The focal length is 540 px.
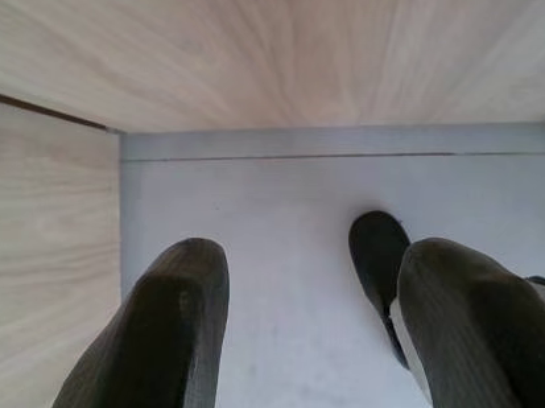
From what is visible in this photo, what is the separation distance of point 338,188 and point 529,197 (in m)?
0.225

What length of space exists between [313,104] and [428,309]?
425mm

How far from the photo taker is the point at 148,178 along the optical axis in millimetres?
690

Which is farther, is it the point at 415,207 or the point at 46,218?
the point at 415,207

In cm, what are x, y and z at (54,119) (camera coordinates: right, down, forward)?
(-21.3, -8.3, 52.9)

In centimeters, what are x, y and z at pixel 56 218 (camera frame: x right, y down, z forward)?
(-21.3, 1.4, 53.1)

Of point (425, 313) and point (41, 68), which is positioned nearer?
point (425, 313)

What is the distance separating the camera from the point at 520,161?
62.7 centimetres

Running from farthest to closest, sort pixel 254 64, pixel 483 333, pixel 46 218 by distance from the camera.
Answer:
pixel 46 218, pixel 254 64, pixel 483 333

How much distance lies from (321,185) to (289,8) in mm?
415

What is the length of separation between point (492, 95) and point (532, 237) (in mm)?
250

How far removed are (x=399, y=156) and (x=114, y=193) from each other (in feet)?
1.136

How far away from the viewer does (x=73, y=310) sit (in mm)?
561

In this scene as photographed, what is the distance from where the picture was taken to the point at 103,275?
0.626m

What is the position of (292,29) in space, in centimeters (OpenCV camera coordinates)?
(1.0, -9.1, 28.3)

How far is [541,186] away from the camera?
2.052 ft

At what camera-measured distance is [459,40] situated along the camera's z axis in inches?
11.90

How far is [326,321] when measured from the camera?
66.7 centimetres

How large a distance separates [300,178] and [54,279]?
0.990ft

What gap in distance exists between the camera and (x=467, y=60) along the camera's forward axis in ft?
1.123

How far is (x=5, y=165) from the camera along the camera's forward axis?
0.455 metres

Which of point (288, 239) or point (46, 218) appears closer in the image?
point (46, 218)

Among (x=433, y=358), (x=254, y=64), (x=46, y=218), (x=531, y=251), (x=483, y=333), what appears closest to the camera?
(x=483, y=333)
